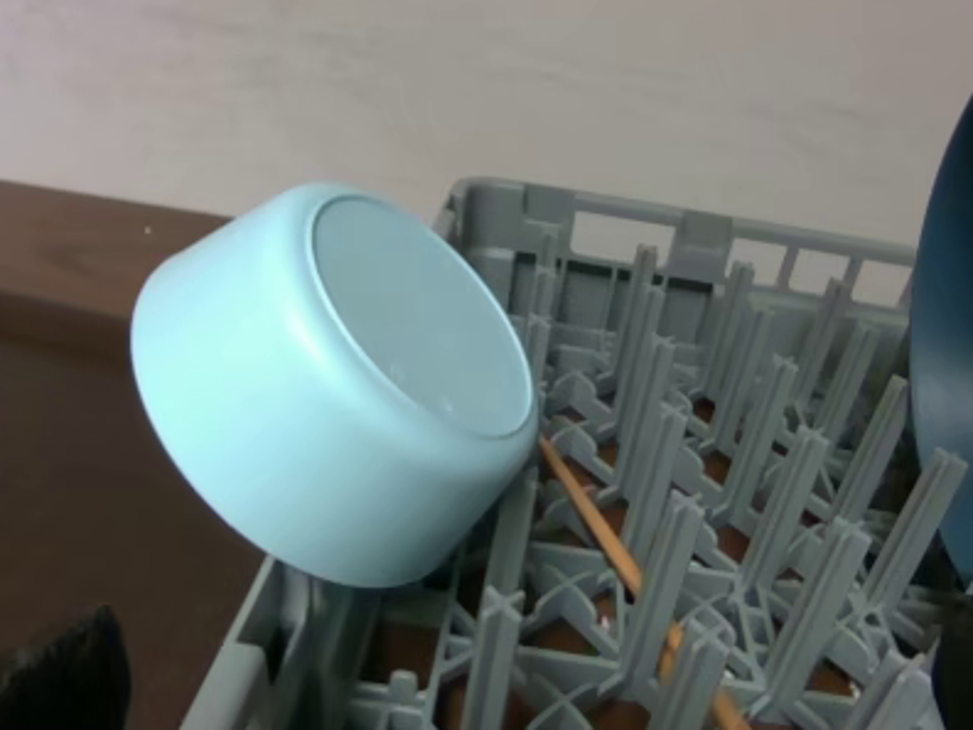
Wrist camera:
Which way is the white bowl seen at <342, 387>, left or right of the gripper jaws? -> left
How much farther forward along the tool axis is the white bowl seen at <342, 387> than the fingertips in cm? -> 8.9
